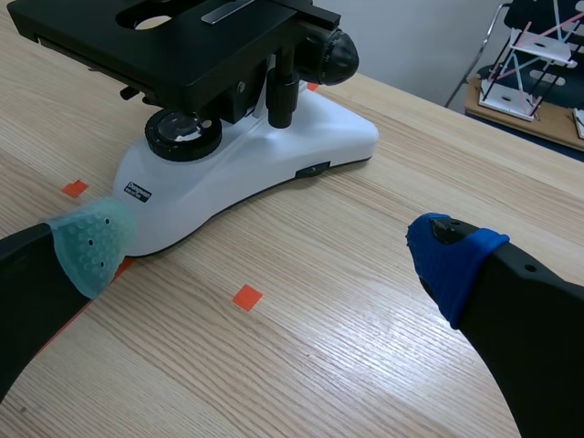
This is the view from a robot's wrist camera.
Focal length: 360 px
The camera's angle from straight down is 36 degrees.
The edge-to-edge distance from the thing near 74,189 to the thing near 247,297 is 20 cm.
